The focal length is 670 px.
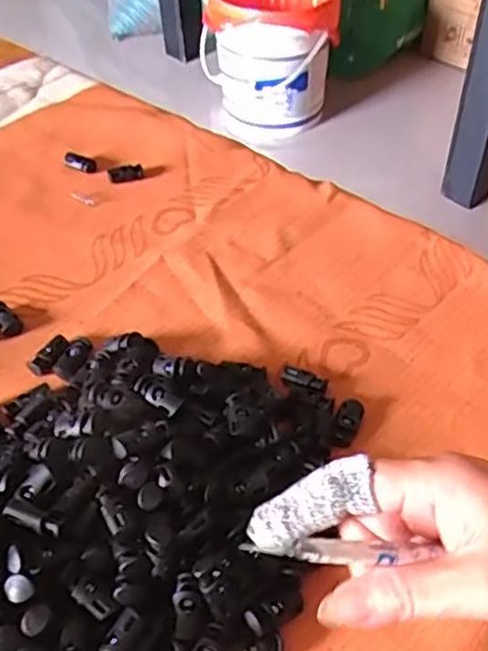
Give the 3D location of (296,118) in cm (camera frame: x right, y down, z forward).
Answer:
(11.9, -44.7, 151.8)

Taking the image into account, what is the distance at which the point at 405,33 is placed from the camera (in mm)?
1659

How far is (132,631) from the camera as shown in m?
0.259

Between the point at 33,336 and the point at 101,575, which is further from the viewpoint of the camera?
the point at 33,336

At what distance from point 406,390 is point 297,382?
2.53 inches

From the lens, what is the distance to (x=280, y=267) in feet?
1.519

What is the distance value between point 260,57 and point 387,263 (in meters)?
1.072

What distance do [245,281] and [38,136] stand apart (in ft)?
0.842

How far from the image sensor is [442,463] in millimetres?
238

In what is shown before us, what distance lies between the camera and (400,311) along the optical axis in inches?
16.97

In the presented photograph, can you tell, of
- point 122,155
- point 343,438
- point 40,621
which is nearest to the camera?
point 40,621

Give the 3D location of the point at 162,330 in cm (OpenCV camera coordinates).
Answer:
(-5.0, 0.4, 42.6)

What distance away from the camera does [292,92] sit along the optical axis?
144.6 cm

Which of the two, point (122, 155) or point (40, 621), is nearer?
point (40, 621)

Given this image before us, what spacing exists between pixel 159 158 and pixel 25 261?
0.487 ft

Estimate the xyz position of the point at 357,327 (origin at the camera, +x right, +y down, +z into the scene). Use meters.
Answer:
(0.072, 0.002, 0.420)

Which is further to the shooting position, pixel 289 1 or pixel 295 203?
pixel 289 1

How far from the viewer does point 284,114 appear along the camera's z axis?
4.935ft

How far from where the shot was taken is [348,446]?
1.153ft

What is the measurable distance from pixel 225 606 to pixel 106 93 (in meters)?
0.497

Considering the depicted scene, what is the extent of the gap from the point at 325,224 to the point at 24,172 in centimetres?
24.3

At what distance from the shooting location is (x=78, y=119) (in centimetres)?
60.7

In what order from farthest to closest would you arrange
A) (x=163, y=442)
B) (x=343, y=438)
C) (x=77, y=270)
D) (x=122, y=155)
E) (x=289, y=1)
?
(x=289, y=1), (x=122, y=155), (x=77, y=270), (x=343, y=438), (x=163, y=442)
